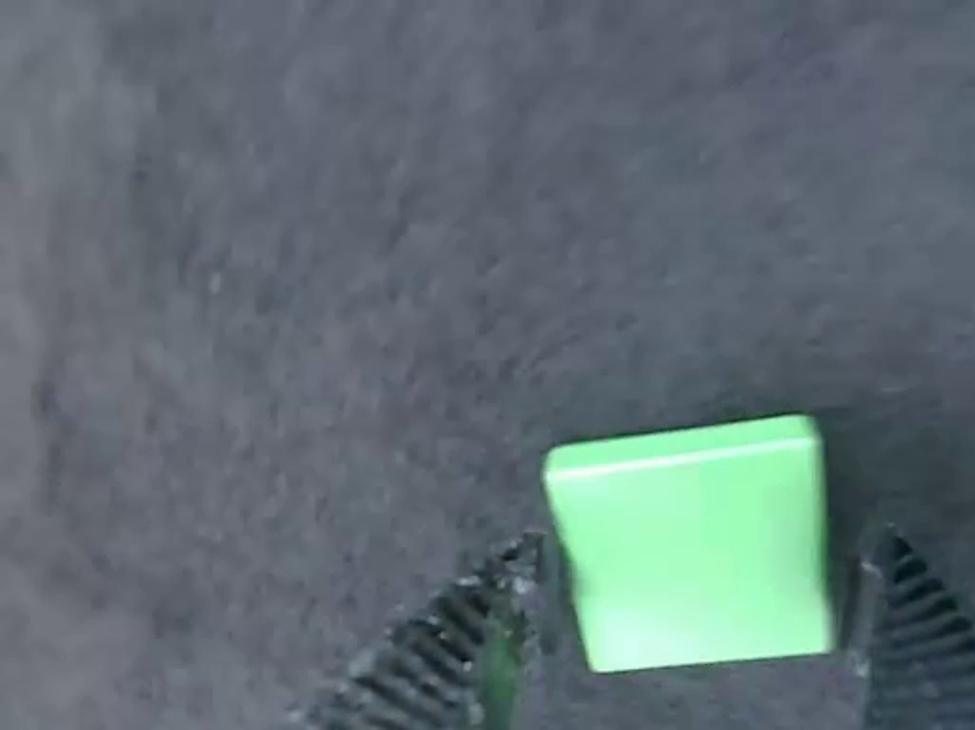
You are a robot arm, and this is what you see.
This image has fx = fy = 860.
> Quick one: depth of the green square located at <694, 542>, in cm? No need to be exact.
roughly 12 centimeters
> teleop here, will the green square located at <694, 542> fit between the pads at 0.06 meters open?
yes
